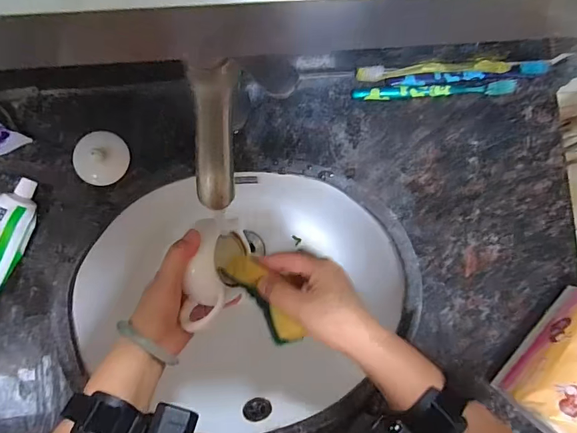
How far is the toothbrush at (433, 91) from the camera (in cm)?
46.5
